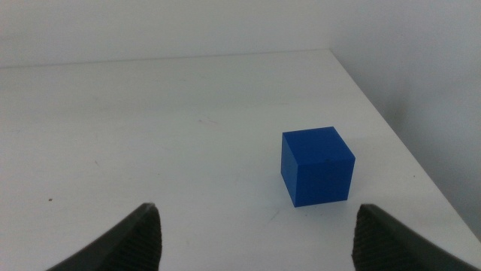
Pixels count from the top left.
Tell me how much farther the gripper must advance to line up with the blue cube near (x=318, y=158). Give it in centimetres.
About 16.2 centimetres.
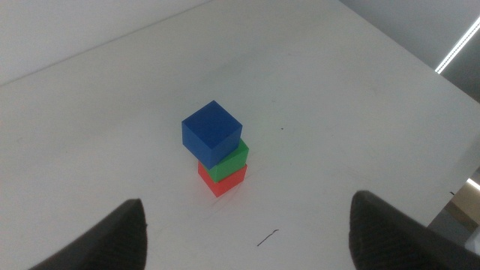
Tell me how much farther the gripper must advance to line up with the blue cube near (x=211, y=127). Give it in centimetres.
About 27.8 centimetres.
